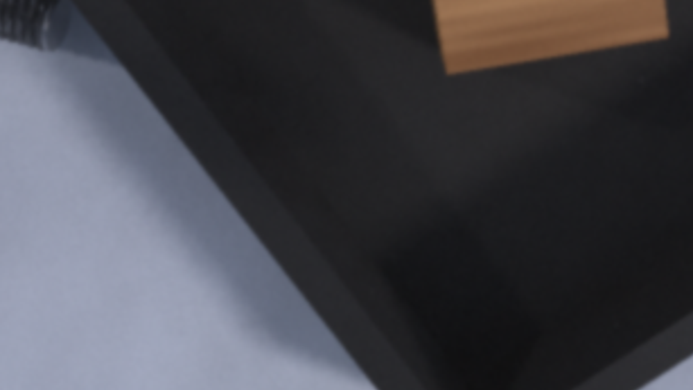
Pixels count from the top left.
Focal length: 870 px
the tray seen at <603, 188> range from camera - 18.3 cm
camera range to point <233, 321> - 20.1 cm
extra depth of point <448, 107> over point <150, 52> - 2.8 cm
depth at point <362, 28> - 17.9 cm
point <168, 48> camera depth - 15.6 cm
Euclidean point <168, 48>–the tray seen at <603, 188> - 9.5 cm
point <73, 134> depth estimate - 19.2 cm
